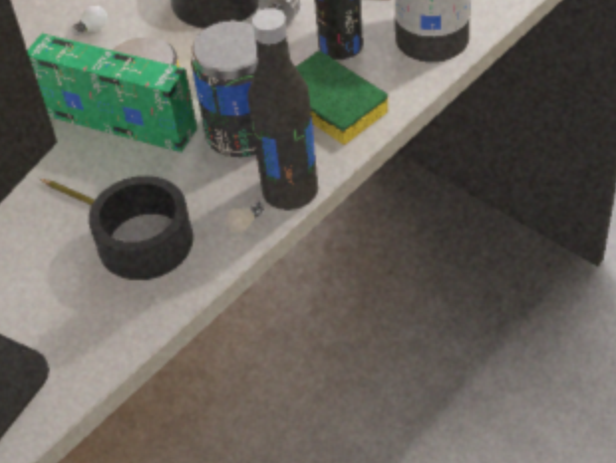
From this vantage point, how far off is the point at column 32, row 215 (metres)? Tell me briefly.
=> 1.25 m, roughly.
How far does the camera sit from the sponge @ column 340, row 98 (metres)? Tell me briefly.
=> 1.29 m, roughly.
Please tell me the depth of the point at column 185, row 116 as seen from the camera. Give it in metres. Tell me briefly.
=> Around 1.27 m.
Depth-wise, the point at column 265, row 110 or the point at column 197, row 138: which comes first? Tell me briefly.
=> The point at column 265, row 110 is nearer.
